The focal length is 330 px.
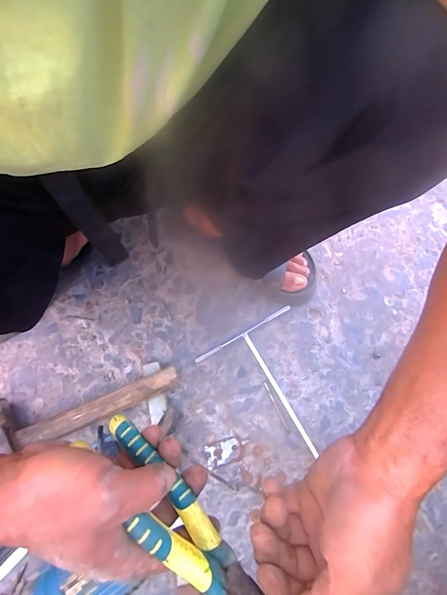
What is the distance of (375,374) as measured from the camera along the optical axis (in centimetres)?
53.1

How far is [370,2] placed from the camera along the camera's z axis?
15.8cm

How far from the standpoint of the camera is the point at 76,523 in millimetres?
185

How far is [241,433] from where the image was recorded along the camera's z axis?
501 mm

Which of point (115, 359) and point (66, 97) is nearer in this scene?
point (66, 97)

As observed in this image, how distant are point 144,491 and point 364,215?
10.18 inches

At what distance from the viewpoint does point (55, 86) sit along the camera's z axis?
170 millimetres

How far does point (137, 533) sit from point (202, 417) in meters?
0.301

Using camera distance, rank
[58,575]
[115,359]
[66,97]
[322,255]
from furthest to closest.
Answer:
[322,255], [115,359], [58,575], [66,97]

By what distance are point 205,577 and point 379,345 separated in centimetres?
43.7

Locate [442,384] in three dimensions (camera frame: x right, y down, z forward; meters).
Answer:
(0.142, 0.056, 0.218)

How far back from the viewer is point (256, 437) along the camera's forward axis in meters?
0.501

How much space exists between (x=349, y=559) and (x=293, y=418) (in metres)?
0.305

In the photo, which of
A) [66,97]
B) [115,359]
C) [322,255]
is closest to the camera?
[66,97]

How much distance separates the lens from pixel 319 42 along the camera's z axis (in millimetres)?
181

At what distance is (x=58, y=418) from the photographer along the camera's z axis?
47.0 cm

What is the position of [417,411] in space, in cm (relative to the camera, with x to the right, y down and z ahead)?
(13.0, 7.6, 22.5)

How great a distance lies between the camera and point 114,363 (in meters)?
0.532

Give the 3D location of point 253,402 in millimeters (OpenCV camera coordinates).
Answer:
(47, 163, 518)

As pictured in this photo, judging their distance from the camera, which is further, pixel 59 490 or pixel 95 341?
pixel 95 341

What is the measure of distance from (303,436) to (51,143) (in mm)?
481

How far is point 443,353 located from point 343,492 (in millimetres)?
114

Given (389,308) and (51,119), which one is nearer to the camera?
(51,119)
